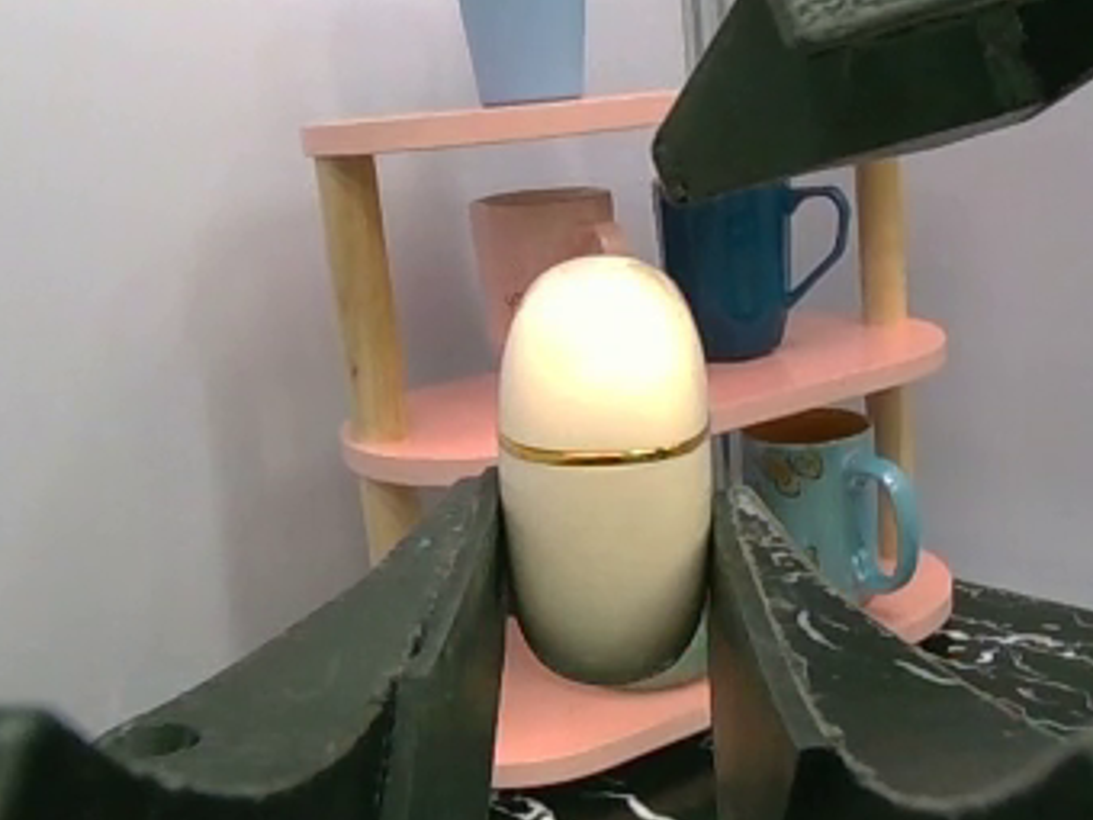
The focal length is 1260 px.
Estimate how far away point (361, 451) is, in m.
0.652
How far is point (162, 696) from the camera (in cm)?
75.5
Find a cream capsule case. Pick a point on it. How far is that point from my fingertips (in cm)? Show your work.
Where the fingertips would meet: at (602, 519), depth ≈ 14.9 cm
Cream capsule case: at (602, 368), depth ≈ 12.4 cm
Ahead = object depth - fingertip depth = 12.4 - 14.9 = -2.5 cm
Right of the fingertips ≈ 0.0 cm
Down from the fingertips ≈ -1.8 cm
Straight-line distance = √(ahead² + right² + down²) = √((-2.5)² + 0.0² + (-1.8)²) = 3.1 cm
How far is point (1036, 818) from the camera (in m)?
0.040
